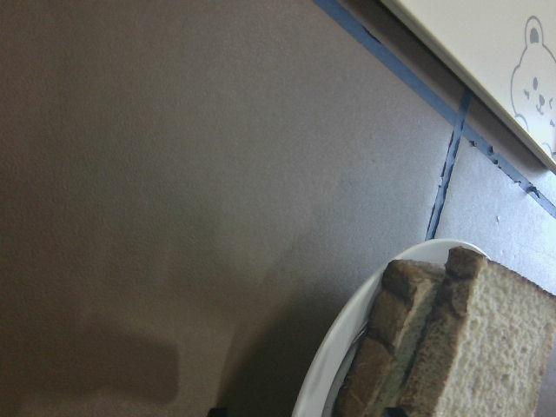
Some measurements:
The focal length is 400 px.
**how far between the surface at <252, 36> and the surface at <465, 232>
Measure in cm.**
approximately 20.0 cm

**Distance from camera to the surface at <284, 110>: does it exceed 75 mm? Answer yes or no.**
yes

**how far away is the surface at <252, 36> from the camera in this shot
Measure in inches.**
approximately 6.8 in

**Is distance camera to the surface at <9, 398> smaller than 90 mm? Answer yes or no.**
no

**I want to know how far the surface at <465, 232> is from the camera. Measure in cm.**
approximately 28.2 cm

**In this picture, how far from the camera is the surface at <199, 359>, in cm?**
approximately 16.8 cm

